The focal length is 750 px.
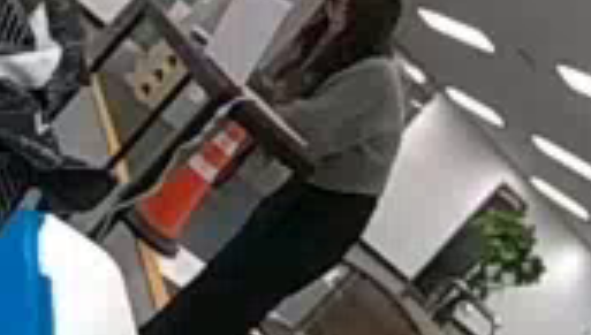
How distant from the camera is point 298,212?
217.7 cm

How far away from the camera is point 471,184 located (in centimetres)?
759.6

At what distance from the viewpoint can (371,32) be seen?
2264mm

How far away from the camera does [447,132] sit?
7540mm

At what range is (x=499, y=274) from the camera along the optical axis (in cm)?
724.6

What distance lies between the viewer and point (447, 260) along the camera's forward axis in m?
7.416

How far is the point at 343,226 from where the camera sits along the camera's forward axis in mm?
2186
